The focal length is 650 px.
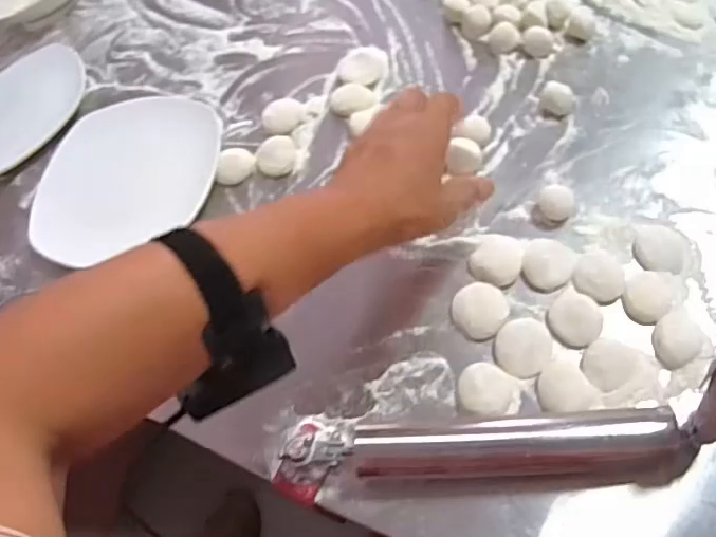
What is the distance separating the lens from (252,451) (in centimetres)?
42.3

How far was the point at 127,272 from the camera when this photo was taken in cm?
27.7

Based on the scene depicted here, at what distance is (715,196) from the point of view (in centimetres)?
45.7

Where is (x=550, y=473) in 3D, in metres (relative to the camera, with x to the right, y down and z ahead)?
(0.118, 0.122, 0.368)

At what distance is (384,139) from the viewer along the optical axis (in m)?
0.39

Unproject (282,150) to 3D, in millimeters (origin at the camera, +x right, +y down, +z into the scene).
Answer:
(-63, -100, 537)

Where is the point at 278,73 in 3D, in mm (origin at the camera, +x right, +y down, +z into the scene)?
(-73, -185, 589)

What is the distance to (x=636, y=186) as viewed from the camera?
0.47 metres

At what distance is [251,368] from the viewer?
34.3 cm

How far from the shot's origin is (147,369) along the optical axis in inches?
10.58

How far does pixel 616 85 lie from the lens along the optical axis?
52.3cm

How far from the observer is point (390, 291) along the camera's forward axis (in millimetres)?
473
